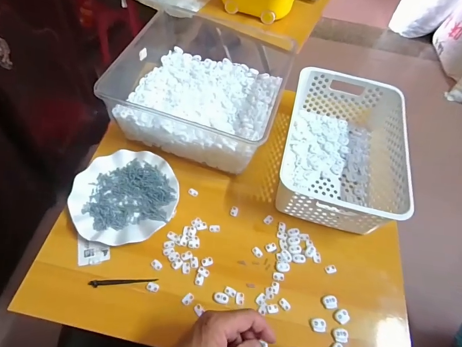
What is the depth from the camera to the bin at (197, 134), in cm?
63.4
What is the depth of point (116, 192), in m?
0.546
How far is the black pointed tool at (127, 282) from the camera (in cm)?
48.3
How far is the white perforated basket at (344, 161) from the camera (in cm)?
59.5
